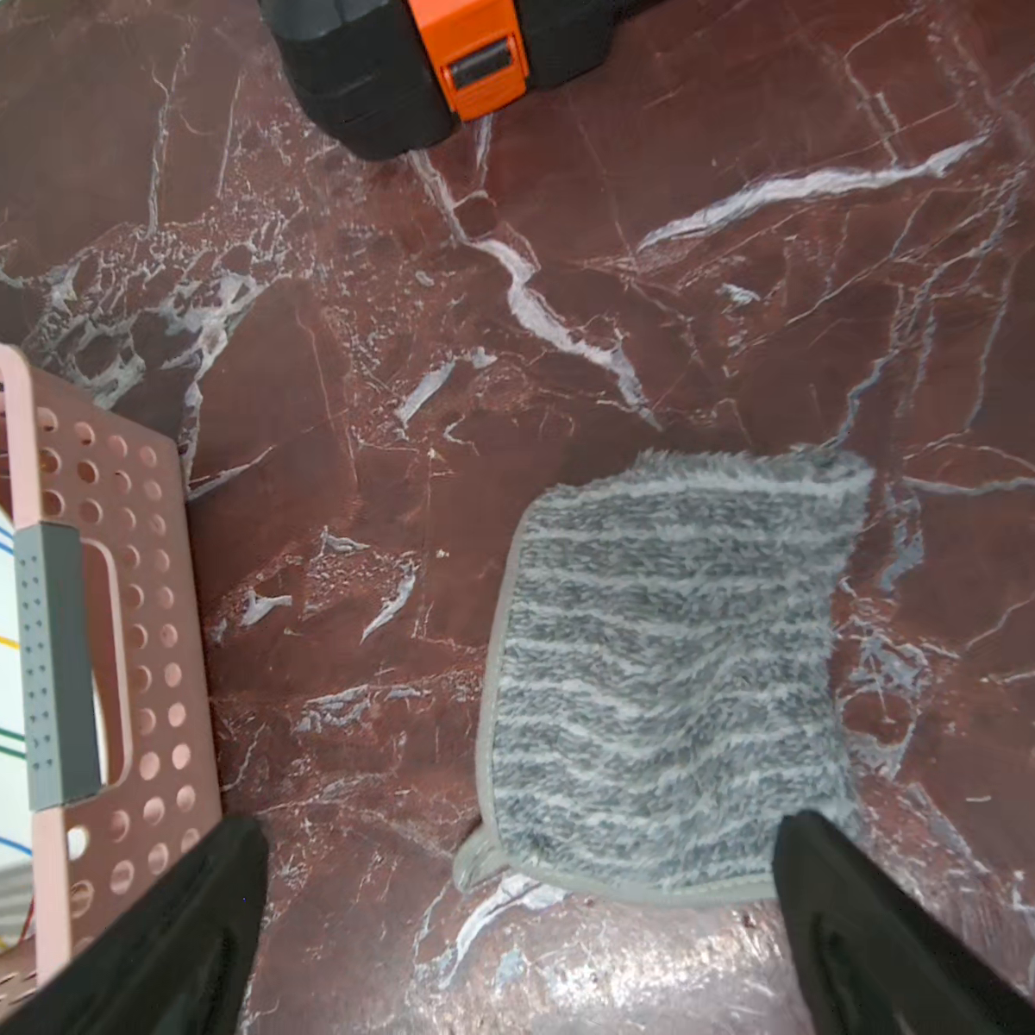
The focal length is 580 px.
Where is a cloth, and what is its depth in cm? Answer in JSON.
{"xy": [673, 671], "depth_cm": 17.0}
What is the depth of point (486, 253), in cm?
25.8
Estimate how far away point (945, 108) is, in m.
0.23
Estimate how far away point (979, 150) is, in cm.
22.0
